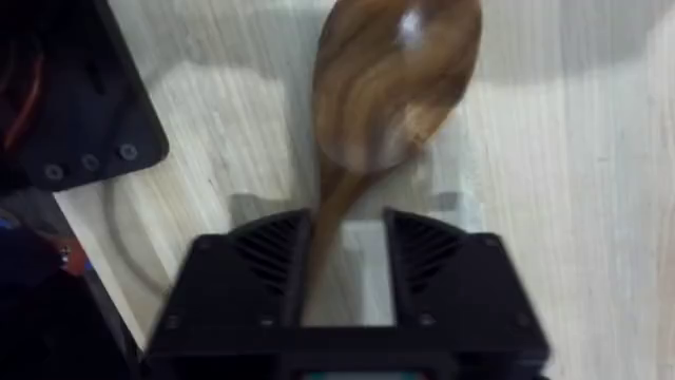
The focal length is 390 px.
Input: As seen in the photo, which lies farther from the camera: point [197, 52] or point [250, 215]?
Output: point [250, 215]
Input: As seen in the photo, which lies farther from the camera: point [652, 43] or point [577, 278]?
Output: point [577, 278]
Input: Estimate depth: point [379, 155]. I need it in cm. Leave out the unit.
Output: 17.7
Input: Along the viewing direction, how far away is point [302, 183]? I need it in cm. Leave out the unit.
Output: 20.1
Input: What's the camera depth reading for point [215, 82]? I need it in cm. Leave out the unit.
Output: 18.4
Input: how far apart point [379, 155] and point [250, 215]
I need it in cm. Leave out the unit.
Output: 7.9
